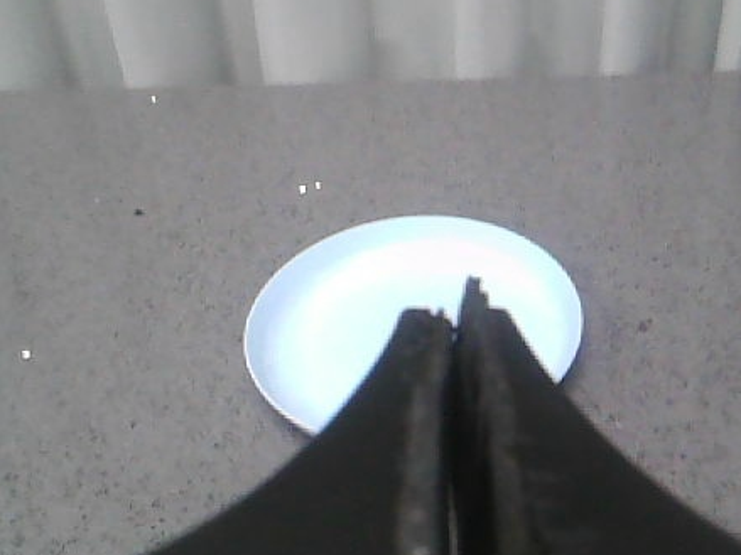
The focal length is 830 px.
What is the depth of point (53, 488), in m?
0.391
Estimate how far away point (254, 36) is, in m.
0.745
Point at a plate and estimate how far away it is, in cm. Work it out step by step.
Position in the image: (324, 316)
Edges: (245, 347), (569, 279)
Size in the image = √((569 − 245)² + (347 − 279)²) = 331 px
Physical size ≈ 18.2 cm
Depth = focal length × physical size ÷ size in the image = 830 × 18.2 ÷ 331 = 45.6 cm
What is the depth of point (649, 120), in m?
0.665
